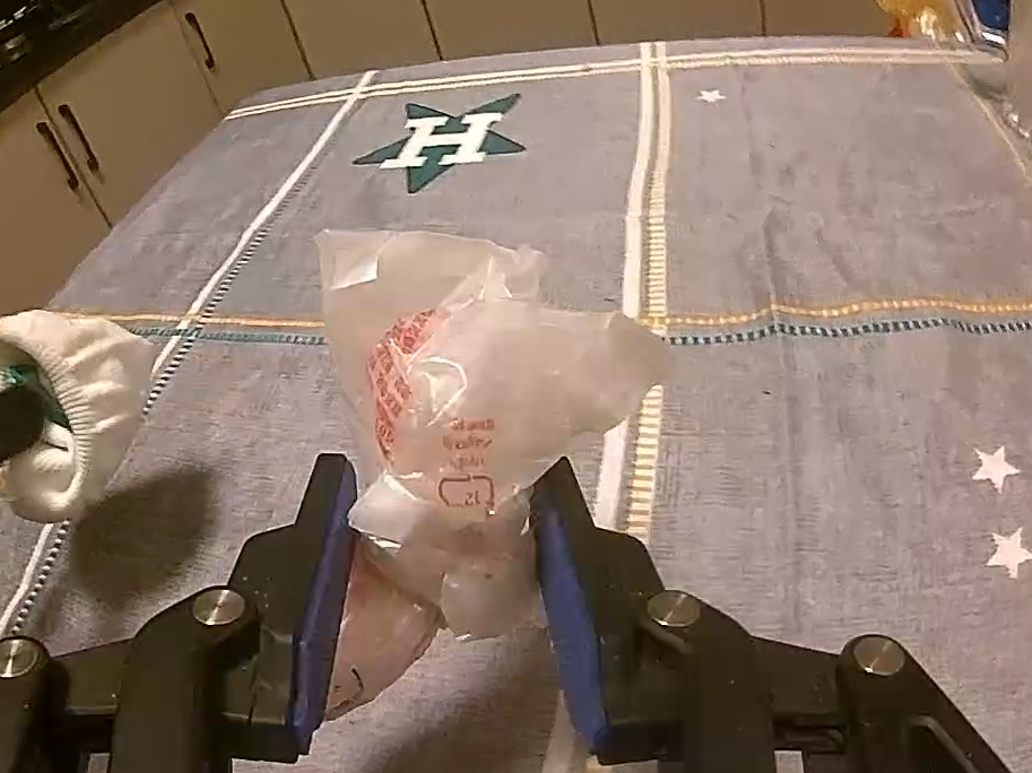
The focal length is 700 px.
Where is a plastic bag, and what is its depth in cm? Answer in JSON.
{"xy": [470, 383], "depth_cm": 10.5}
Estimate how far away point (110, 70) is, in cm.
110.3
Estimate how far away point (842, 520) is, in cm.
16.5
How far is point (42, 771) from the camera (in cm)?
5.4
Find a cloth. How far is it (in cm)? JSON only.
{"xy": [859, 271], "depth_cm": 23.4}
